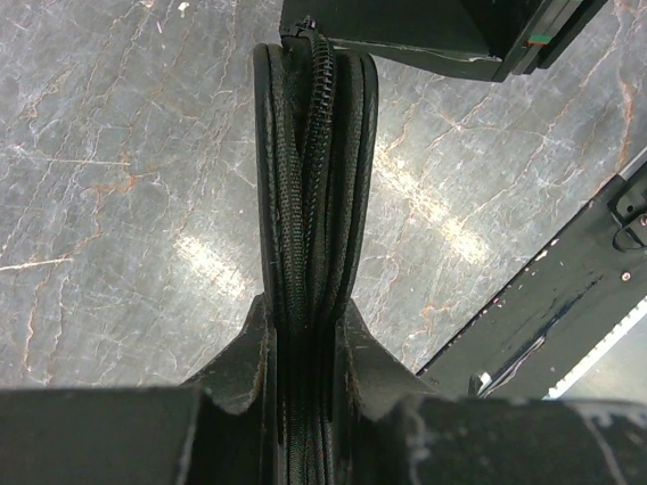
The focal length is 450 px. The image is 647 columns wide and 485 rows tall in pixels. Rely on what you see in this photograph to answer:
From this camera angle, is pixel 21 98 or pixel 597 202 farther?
pixel 597 202

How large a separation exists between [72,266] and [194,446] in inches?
14.30

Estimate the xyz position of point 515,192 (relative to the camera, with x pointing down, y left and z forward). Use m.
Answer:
(-0.043, -0.168, 0.393)

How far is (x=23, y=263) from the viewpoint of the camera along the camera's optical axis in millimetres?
344

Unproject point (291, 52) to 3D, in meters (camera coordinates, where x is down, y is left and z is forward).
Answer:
(-0.045, 0.008, 0.107)

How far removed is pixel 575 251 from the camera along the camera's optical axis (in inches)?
16.19

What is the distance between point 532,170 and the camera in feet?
1.283

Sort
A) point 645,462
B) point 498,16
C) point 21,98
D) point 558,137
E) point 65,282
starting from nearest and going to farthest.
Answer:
point 645,462 < point 498,16 < point 21,98 < point 65,282 < point 558,137

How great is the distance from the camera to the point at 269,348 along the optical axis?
3.85 inches

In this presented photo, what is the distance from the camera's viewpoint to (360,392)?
7.3 cm

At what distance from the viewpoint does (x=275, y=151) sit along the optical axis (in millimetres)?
98

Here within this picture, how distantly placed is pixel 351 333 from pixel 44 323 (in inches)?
13.55

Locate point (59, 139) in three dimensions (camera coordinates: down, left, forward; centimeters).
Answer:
(-7.7, 19.8, 33.1)

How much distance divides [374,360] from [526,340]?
38.4 centimetres

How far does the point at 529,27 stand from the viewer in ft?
0.449

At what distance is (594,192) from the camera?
40.4 cm

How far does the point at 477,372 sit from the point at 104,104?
1.296 feet

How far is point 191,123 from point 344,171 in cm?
27.3

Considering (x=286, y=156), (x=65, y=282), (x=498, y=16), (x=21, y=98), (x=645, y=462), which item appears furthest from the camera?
(x=65, y=282)

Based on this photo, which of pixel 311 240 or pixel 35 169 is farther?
pixel 35 169

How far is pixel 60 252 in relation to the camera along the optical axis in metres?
0.347

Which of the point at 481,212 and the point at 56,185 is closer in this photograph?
the point at 56,185

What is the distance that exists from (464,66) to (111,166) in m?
0.278
